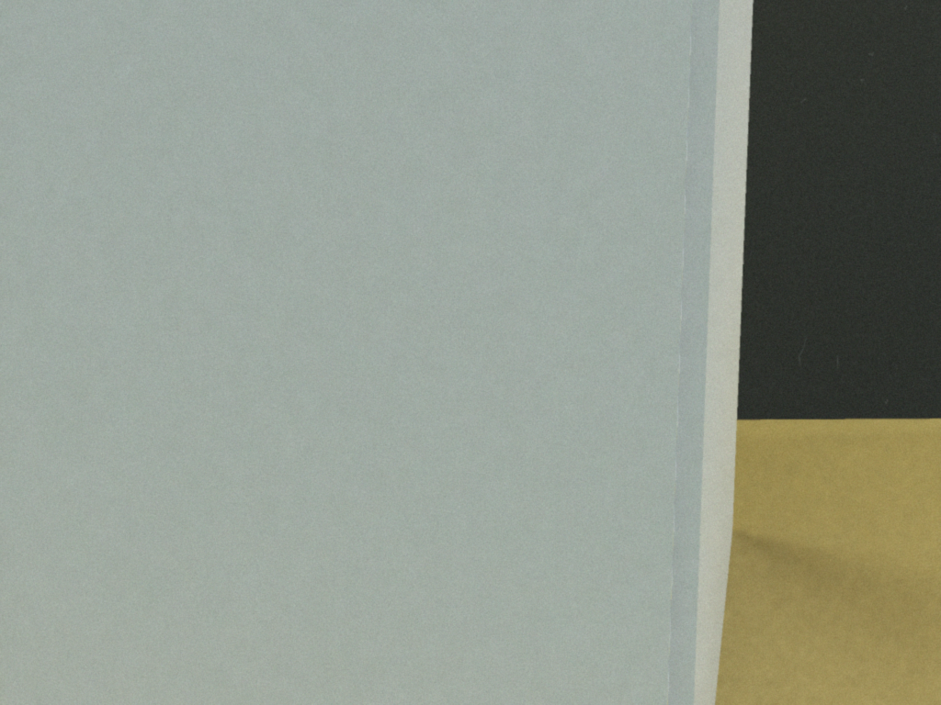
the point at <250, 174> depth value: 691 mm
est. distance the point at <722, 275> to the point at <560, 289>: 109 mm
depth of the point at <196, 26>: 685 mm
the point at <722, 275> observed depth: 794 mm
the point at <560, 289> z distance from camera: 690 mm
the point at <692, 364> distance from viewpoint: 695 mm
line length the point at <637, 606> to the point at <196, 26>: 133 mm
